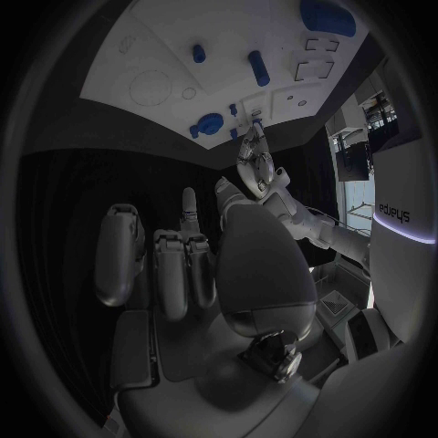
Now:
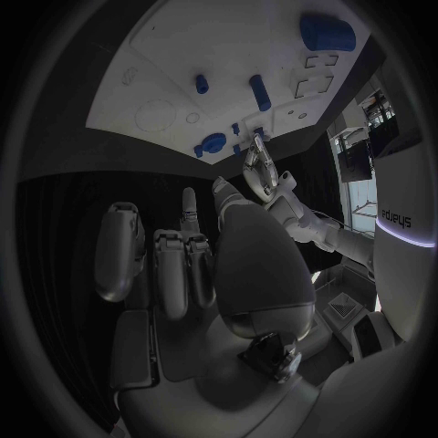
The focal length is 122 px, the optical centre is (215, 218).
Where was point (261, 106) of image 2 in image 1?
[260, 79]
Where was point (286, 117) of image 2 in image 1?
[286, 102]
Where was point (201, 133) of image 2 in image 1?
[197, 112]
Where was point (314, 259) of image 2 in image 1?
[307, 256]
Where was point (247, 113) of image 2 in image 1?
[246, 94]
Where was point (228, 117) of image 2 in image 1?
[226, 95]
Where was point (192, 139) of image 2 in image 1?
[188, 117]
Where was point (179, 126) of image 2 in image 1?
[174, 101]
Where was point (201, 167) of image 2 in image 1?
[196, 152]
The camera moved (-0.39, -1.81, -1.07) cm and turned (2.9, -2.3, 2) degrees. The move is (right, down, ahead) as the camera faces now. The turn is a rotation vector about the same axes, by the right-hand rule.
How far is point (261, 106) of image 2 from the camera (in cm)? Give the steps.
Same point in image 1: (260, 79)
Lens distortion: too large to triangulate
Estimated depth ≈ 11.7 cm
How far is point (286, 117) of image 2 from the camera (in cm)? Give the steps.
Same point in image 1: (286, 102)
Lens distortion: too large to triangulate
Estimated depth ≈ 22.0 cm
